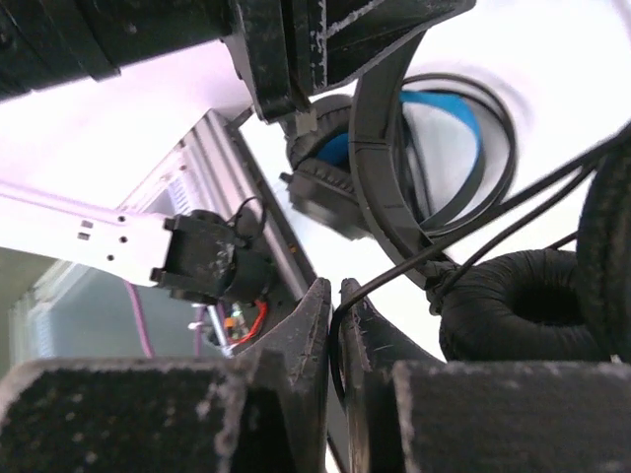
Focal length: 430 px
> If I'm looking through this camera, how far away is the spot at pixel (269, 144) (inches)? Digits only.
23.0
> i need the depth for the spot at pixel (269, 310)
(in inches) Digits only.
19.3
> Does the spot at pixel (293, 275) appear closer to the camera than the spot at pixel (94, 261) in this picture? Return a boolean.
False
